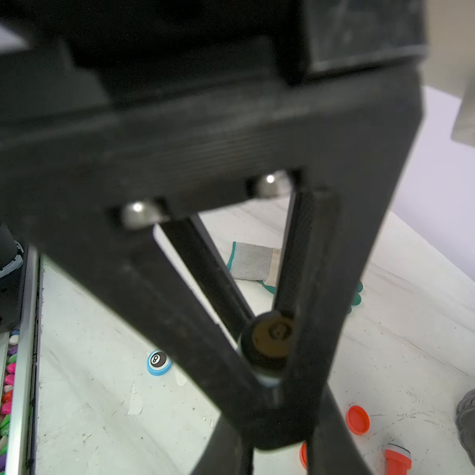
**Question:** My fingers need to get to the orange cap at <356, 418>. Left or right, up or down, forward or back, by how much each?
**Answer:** 92mm right, 234mm down, 126mm forward

